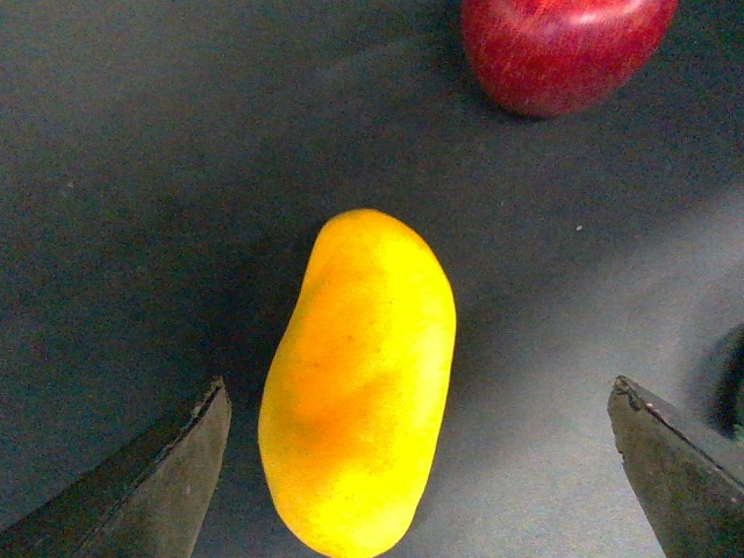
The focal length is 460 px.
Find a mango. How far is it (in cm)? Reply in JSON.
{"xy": [357, 383], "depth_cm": 13.4}
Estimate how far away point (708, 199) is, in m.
0.196
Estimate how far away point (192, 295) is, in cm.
20.6
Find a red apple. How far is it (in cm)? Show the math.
Pixel: (546, 57)
Edge pixels: (469, 58), (649, 58)
Size in pixels = 649 - 469 = 180 px
Physical size ≈ 6.4 cm
Depth = focal length × physical size / size in pixels = 460 × 6.4 / 180 = 16.4 cm
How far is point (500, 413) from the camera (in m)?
0.183
